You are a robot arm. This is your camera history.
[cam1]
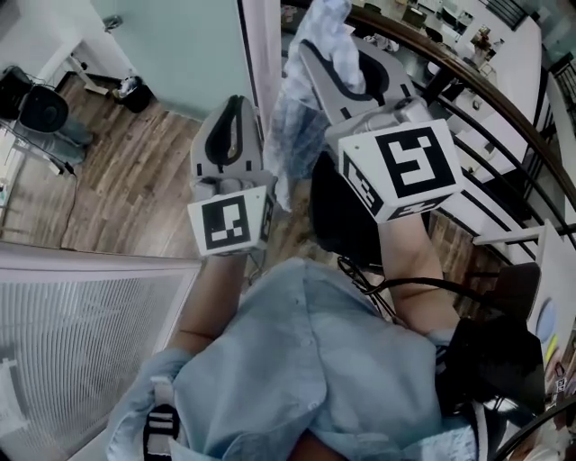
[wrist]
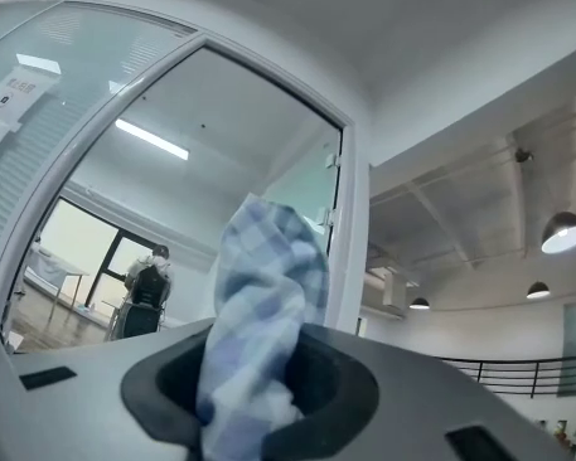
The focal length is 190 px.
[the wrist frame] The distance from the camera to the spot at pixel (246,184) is 10 ft.
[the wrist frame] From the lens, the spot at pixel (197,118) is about 7 ft away.
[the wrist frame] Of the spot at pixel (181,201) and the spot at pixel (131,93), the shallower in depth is the spot at pixel (131,93).
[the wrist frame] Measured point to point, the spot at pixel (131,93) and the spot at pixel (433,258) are 17 ft apart.
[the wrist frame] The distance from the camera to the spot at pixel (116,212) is 7 ft.
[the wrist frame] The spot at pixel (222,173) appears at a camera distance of 9 ft.
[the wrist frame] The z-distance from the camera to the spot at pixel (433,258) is 13 ft.
